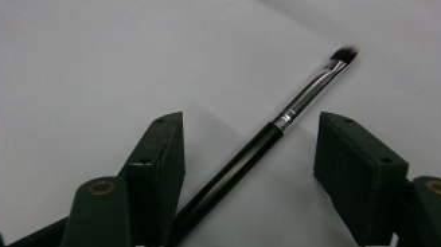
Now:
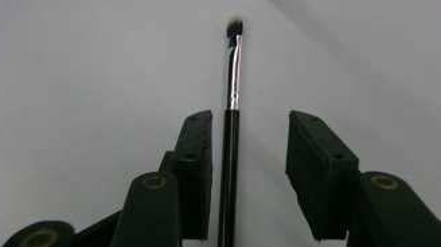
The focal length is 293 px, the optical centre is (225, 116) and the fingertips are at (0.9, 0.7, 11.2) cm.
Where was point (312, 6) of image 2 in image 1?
[314, 2]
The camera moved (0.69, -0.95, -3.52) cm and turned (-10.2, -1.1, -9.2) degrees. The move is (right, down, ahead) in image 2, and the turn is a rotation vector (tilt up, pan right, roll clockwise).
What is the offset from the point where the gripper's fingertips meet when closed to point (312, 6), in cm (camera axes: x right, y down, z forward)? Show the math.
Same point in image 1: (314, 2)
Lens distortion: small
Without the rotation = (314, 2) rotated by (10.2, 1.1, 9.2) degrees = (351, -46)
Shift in y = -46 − 6 = -52 px
Pixels from centre = -46 − 116 = -162 px
Depth = (focal length × move down − pixels from centre × move ahead) ÷ shift = (293 × (-0.95) − (-162) × (-3.52)) ÷ (-52) = (-278.35 − 570.24) ÷ (-52) = -848.59 ÷ (-52) = 16.3 cm
Right of the camera = (x − centre x) × depth ÷ focal length = (312 − 225) × 16.3 ÷ 293 = 4.8 cm
Down from the camera = (y − centre y) × depth ÷ focal length = (6 − 116) × 16.3 ÷ 293 = -6.1 cm
Offset = (right, down, depth) − fingertips = (4.8, -6.1, 16.3) − (0.9, 0.7, 11.2) = (3.9, -6.8, 5.1) cm
Between the fingers? no
